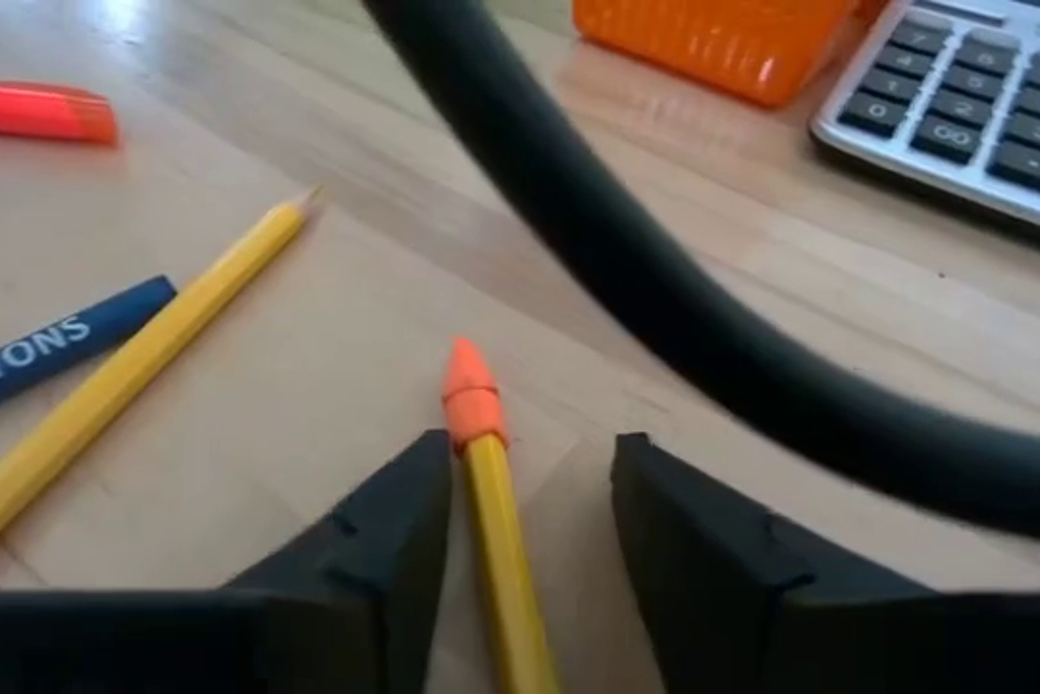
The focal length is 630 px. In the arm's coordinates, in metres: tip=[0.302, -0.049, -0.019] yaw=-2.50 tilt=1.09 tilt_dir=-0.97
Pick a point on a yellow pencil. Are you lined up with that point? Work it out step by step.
Yellow pencil: at (494, 511)
Going straight down, the gripper lands at: (533, 476)
Error right in the image ~ -0.008 m
Error up in the image ~ -0.010 m
Image right, in the arm's axes = (cos(yaw), sin(yaw)) = (cos(-2.50), sin(-2.50)) = (-0.801, -0.598)
Image up, in the arm's axes = (-sin(yaw), cos(yaw)) = (0.598, -0.801)
Move = error right * image right + error up * image up = -0.008 * (-0.801, -0.598) + (-0.010) * (0.598, -0.801) = (0.000, 0.013) m
New position = tip + move = (0.302, -0.049) + (0.000, 0.013) = (0.302, -0.036) m
Length of the move = sqrt(0.000**2 + 0.013**2) = 0.013 m
Lined up (within 0.02 m)? 0.013 < 0.02, so yes
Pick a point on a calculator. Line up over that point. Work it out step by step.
Calculator: at (973, 106)
Going straight down, the gripper lands at: (533, 476)
Error right in the image ~ 0.144 m
Error up in the image ~ 0.127 m
Image right, in the arm's axes = (cos(yaw), sin(yaw)) = (cos(-2.50), sin(-2.50)) = (-0.801, -0.598)
Image up, in the arm's axes = (-sin(yaw), cos(yaw)) = (0.598, -0.801)
Move = error right * image right + error up * image up = 0.144 * (-0.801, -0.598) + 0.127 * (0.598, -0.801) = (-0.039, -0.188) m
New position = tip + move = (0.302, -0.049) + (-0.039, -0.188) = (0.263, -0.237) m
Length of the move = sqrt((-0.039)**2 + (-0.188)**2) = 0.192 m
Lined up before the move (within 0.02 m)? 0.192 >= 0.02, so no
